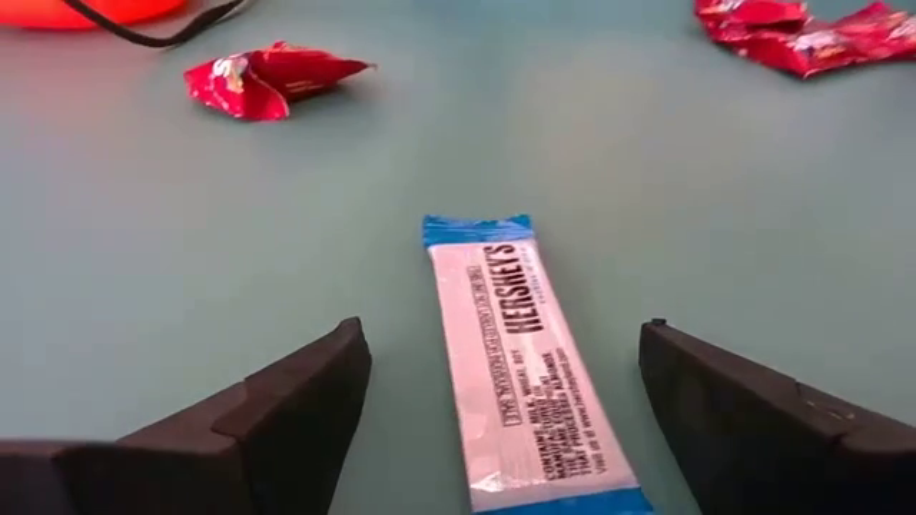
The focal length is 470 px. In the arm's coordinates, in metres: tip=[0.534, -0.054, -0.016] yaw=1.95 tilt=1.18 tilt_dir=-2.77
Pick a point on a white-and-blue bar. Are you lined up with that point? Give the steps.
White-and-blue bar: at (527, 369)
Going straight down, the gripper lands at: (504, 343)
Error right in the picture ≈ 0.005 m
Error up in the picture ≈ -0.009 m
Picture right, in the arm's axes = (cos(yaw), sin(yaw)) = (cos(1.95), sin(1.95)) = (-0.370, 0.929)
Picture up, in the arm's axes = (-sin(yaw), cos(yaw)) = (-0.929, -0.370)
Move = error right * picture right + error up * picture up = 0.005 * (-0.370, 0.929) + (-0.009) * (-0.929, -0.370) = (0.007, 0.008) m
New position = tip + move = (0.534, -0.054) + (0.007, 0.008) = (0.541, -0.046) m
Length of the move = sqrt(0.007^2 + 0.008^2) = 0.011 m
Lined up (within 0.02 m)? 0.011 < 0.02, so yes
